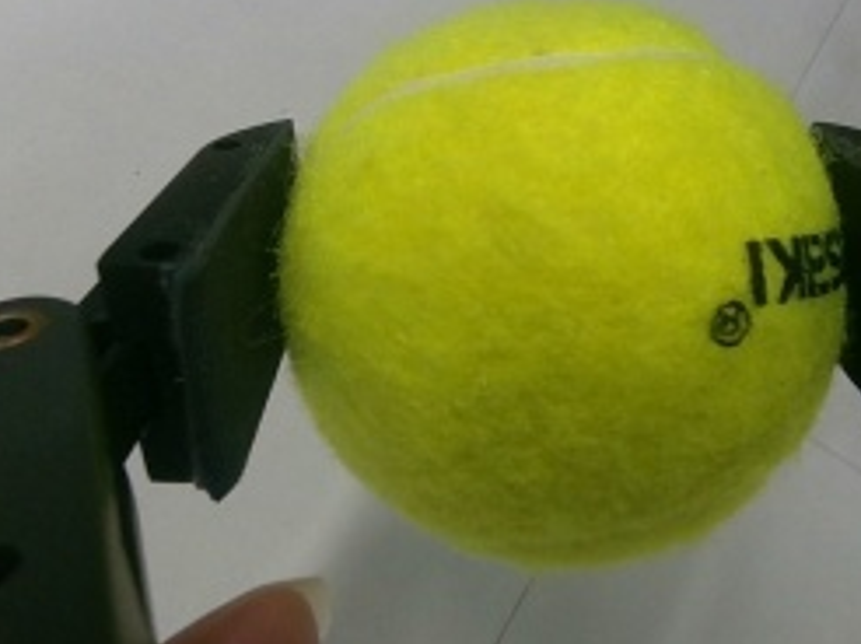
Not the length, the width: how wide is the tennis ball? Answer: 65 millimeters
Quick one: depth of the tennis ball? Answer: 75 millimeters
